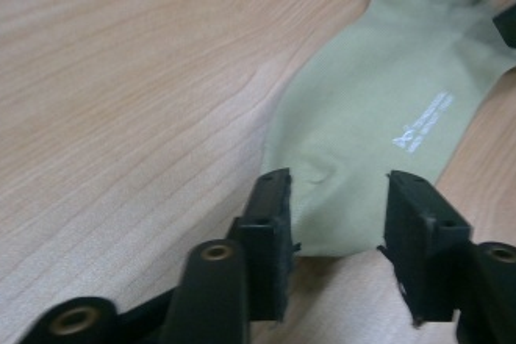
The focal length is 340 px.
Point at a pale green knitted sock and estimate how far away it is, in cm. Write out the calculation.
Location: (382, 97)
Edges: (312, 60), (440, 169)
Size in pixels = √((440 − 312)² + (169 − 60)²) = 168 px
Actual size ≈ 7.8 cm
Distance = focal length × actual size ÷ size in pixels = 340 × 7.8 ÷ 168 = 15.8 cm
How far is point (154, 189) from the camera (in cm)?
12.5
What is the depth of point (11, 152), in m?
0.121
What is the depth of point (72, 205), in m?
0.118
